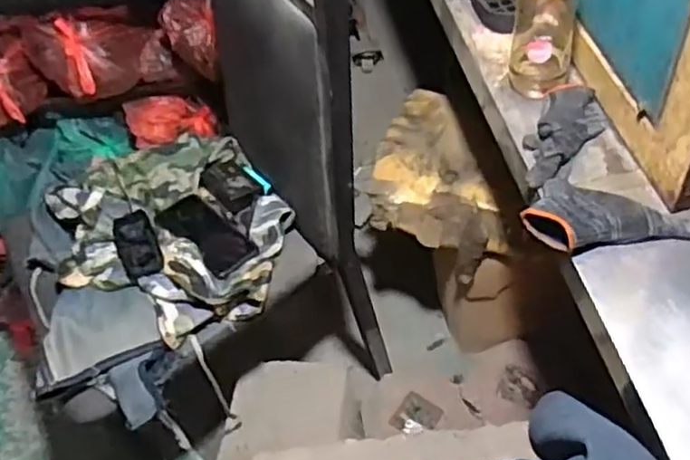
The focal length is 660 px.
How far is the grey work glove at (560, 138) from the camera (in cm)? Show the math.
Opposite edges: (526, 180), (601, 110)
True span ≈ 12.2 cm
Span in the image = √((601 − 526)² + (180 − 110)²) = 103 px
Depth = focal length × true span / span in the image = 660 × 12.2 / 103 = 78.2 cm
